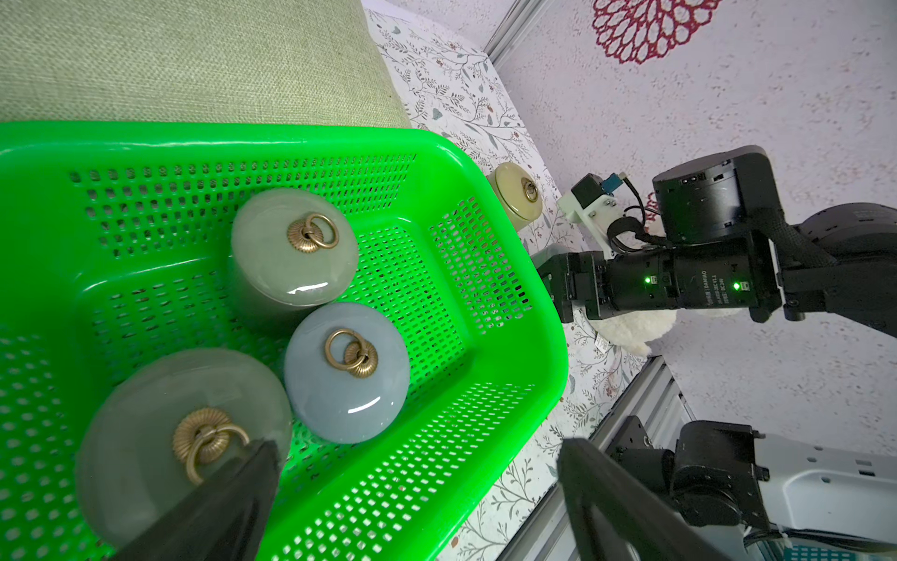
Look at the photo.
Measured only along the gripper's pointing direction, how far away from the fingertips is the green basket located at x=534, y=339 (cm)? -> 19.1 cm ahead.
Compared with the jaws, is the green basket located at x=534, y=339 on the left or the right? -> Looks like right.
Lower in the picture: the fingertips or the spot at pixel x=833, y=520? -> The spot at pixel x=833, y=520 is lower in the picture.
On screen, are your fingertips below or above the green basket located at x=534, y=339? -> The fingertips appear below the green basket located at x=534, y=339 in the shot.
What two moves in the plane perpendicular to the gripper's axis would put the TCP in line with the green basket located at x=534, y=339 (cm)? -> You'd move 10.7 cm right and 10.5 cm down.
